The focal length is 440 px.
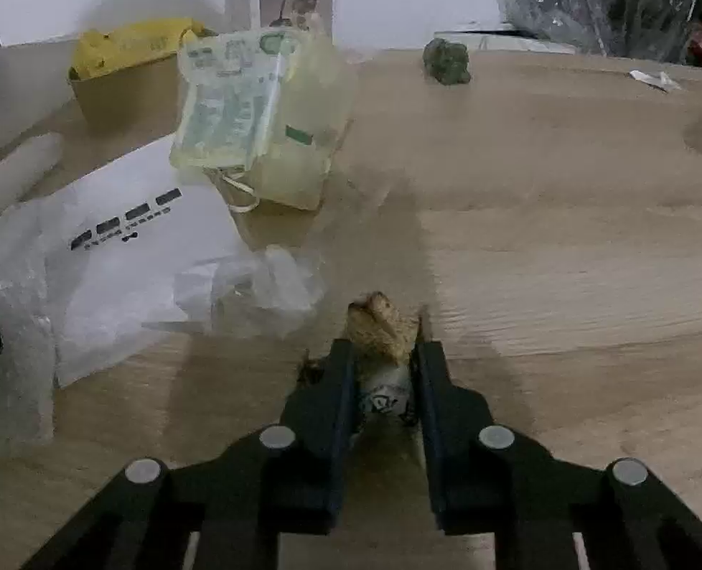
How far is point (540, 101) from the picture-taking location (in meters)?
0.335

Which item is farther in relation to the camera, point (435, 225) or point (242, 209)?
point (242, 209)

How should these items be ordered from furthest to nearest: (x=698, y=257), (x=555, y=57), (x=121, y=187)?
1. (x=555, y=57)
2. (x=121, y=187)
3. (x=698, y=257)

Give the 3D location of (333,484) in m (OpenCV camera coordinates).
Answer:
(-0.004, 0.038, 0.078)

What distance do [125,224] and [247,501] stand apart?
0.195 metres

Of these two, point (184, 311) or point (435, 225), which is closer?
point (184, 311)

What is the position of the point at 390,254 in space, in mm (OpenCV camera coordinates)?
(19, -15, 210)

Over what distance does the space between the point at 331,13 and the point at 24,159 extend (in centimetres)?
32.5

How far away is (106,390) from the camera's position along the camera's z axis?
16.1 centimetres

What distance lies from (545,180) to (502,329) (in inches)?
4.92

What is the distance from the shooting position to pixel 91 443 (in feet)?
0.471

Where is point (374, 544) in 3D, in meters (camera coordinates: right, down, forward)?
(0.006, 0.080, 0.117)

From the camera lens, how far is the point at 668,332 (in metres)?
0.155

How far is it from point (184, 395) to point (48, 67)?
0.422m

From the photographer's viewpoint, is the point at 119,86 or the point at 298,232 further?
the point at 119,86

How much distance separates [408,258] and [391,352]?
0.089 meters

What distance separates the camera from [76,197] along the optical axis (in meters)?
0.235

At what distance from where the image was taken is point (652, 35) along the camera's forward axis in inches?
19.39

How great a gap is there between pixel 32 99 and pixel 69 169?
166 millimetres

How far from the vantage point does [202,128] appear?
242 millimetres

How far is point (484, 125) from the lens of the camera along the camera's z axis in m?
0.306

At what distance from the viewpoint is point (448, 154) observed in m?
0.275

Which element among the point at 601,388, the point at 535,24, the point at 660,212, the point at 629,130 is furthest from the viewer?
the point at 535,24
